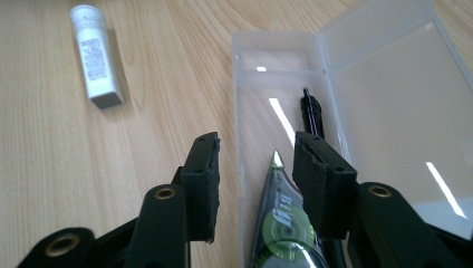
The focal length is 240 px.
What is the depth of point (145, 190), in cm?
16.3
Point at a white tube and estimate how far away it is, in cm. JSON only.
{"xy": [104, 93], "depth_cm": 17.0}
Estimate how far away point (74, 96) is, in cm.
19.0
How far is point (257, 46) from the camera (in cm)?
22.2
